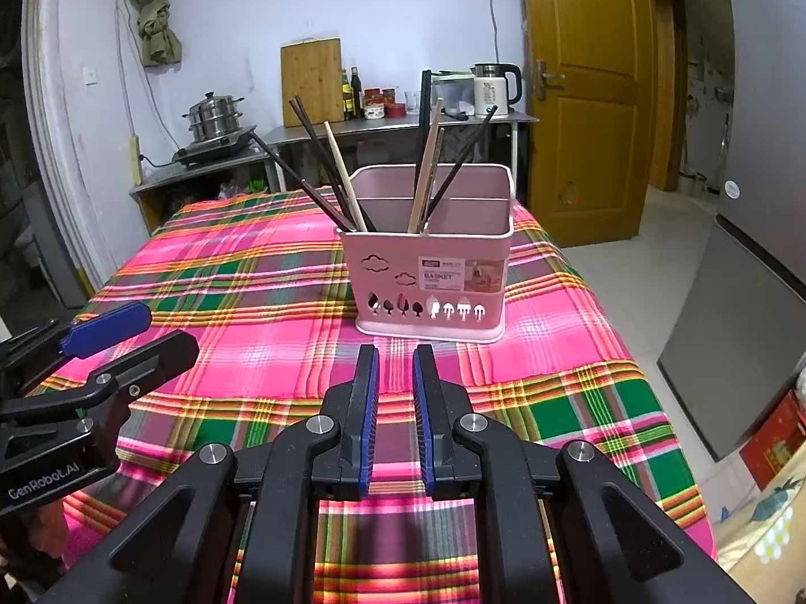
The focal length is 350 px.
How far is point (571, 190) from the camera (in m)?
1.570
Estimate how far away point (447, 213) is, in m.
0.301
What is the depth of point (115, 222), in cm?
116.5
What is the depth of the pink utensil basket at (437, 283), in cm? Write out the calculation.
Actual span ≈ 13.6 cm
Edges: (343, 245), (509, 254)
Span in the image = √((509 − 343)² + (254 − 245)²) = 166 px
Distance = focal length × actual span / span in the image = 350 × 13.6 / 166 = 28.7 cm
